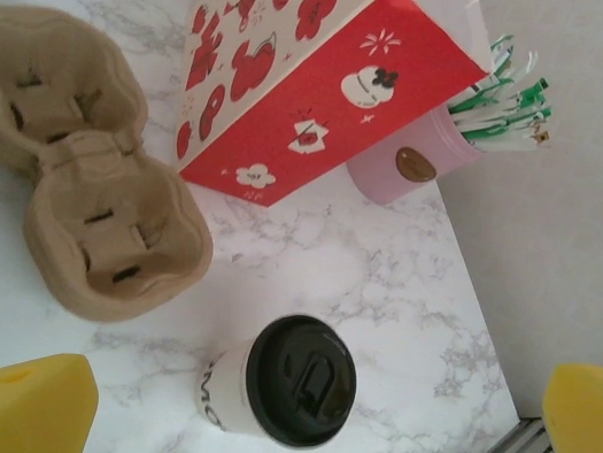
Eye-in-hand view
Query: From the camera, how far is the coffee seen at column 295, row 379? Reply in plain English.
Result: The distance from the camera to the coffee seen at column 295, row 379 is 28.5 cm.
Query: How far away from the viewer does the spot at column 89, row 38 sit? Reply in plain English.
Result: The depth of the spot at column 89, row 38 is 33.4 cm.
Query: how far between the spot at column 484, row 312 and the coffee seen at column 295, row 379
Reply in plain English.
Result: The actual distance between the spot at column 484, row 312 and the coffee seen at column 295, row 379 is close to 57.2 cm.
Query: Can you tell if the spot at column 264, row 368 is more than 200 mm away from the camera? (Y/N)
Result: Y
